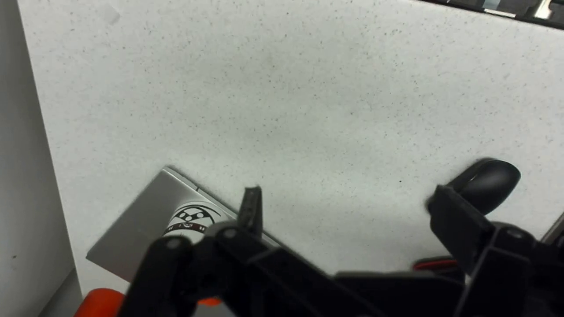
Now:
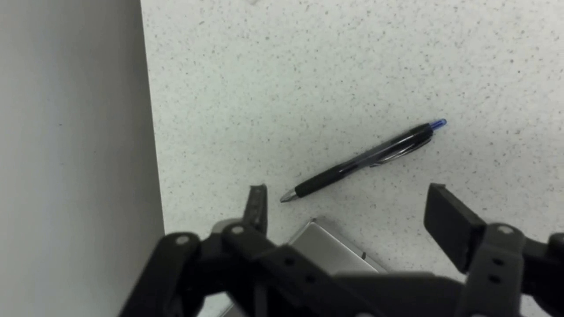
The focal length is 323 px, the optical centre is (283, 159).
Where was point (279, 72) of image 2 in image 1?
[134, 71]
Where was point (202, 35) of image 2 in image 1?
[74, 39]
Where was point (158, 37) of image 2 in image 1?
[37, 34]
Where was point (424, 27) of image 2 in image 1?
[222, 56]
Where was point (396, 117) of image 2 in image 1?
[212, 106]
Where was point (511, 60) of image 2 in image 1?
[269, 81]
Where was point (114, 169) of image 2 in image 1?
[4, 127]
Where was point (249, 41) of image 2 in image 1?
[110, 47]
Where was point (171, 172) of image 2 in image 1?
[57, 133]
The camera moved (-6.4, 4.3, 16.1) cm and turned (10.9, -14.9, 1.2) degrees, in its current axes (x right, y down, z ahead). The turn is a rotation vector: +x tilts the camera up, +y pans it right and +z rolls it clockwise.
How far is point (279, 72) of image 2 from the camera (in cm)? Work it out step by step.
In image 1: (134, 71)
Lens distortion: small
Without the rotation = (134, 71) rotated by (-10.9, 14.9, -1.2) degrees = (229, 141)
Shift in y = 141 - 72 = 69 px
Pixels from centre = 141 - 159 = -18 px
Depth = (focal length · move down - pixels from centre · move ahead) / shift = (323 · 4.3 - (-18) · 16.1) / 69 = (1388.9 - (-289.8)) / 69 = 1678.7 / 69 = 24.3 cm
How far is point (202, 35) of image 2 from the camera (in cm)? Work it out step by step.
In image 1: (74, 39)
Lens distortion: small
Without the rotation = (74, 39) rotated by (-10.9, 14.9, -1.2) degrees = (183, 118)
Shift in y = 118 - 35 = 83 px
Pixels from centre = 118 - 159 = -41 px
Depth = (focal length · move down - pixels from centre · move ahead) / shift = (323 · 4.3 - (-41) · 16.1) / 83 = (1388.9 - (-660.1)) / 83 = 2049 / 83 = 24.7 cm
